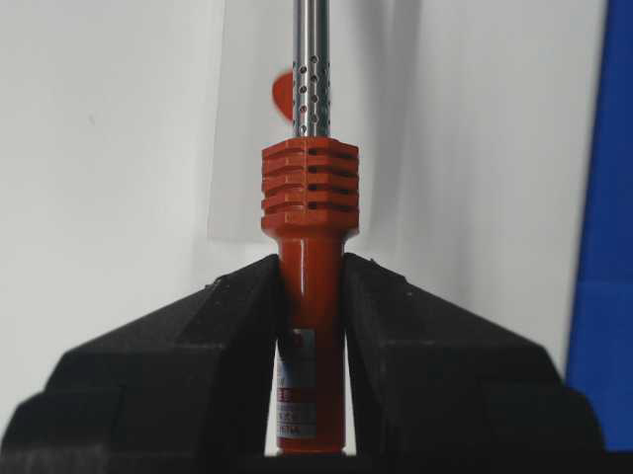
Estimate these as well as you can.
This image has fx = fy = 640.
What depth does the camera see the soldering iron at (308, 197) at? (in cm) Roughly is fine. 15
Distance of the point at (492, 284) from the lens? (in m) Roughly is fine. 0.25
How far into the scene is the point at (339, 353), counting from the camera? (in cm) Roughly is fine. 15
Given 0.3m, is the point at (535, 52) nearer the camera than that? yep
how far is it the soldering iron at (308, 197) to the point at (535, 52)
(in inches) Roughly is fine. 5
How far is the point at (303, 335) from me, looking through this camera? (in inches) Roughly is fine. 6
